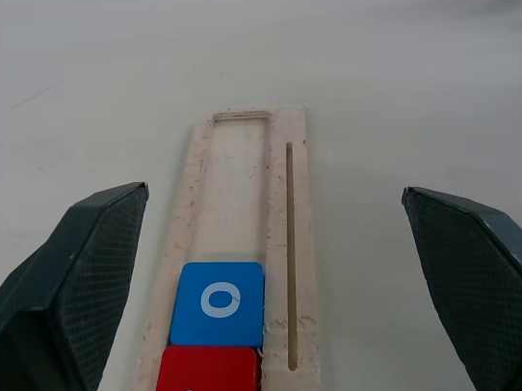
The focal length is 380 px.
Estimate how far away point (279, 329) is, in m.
0.13
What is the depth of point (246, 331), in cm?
12.6
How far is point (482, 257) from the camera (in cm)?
7.0
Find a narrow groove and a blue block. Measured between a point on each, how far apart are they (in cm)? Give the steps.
Narrow groove: pixel (293, 340), depth ≈ 12.8 cm
Blue block: pixel (221, 295), depth ≈ 13.7 cm
Difference in the image plane ≈ 2.8 cm
Depth difference = 13.7 − 12.8 = 0.9 cm
Straight-line distance = √(difference in the image plane² + depth difference²) = √(2.8² + 0.9²) = 2.9 cm
